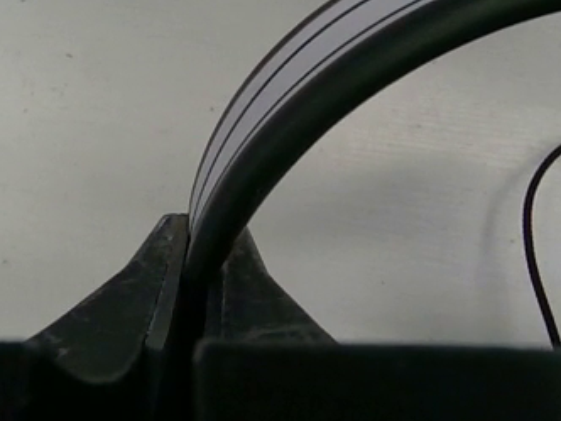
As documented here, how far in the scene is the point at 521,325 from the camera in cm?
38.6

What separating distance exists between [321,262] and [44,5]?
0.232 m

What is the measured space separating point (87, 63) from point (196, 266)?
32.1 centimetres

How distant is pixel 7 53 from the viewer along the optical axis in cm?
39.6

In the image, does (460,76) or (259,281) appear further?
(460,76)

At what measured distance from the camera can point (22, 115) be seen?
15.56 inches

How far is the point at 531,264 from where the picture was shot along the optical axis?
0.385 meters

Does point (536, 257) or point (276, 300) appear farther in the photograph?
point (536, 257)

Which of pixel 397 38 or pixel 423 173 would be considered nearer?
pixel 397 38

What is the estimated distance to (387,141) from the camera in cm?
38.9

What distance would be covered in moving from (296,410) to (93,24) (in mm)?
399

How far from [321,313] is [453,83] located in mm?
153

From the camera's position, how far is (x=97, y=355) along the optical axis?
75 mm

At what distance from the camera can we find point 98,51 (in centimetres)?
39.5

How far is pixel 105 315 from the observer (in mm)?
90

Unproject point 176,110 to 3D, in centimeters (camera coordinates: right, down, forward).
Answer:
(-6.3, -6.0, 39.3)

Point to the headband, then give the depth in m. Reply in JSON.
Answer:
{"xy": [379, 26], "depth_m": 0.098}

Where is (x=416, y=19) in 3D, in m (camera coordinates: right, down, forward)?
(0.020, -0.028, 0.095)
